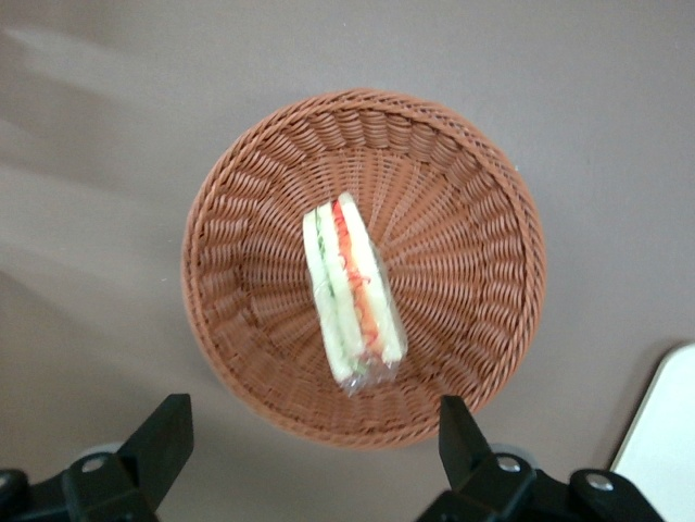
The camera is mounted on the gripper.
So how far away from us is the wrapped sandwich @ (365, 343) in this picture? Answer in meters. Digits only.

0.275

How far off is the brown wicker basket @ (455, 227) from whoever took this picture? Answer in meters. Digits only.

0.366

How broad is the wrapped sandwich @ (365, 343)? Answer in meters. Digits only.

0.054

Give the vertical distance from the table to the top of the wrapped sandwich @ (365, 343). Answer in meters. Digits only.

0.132

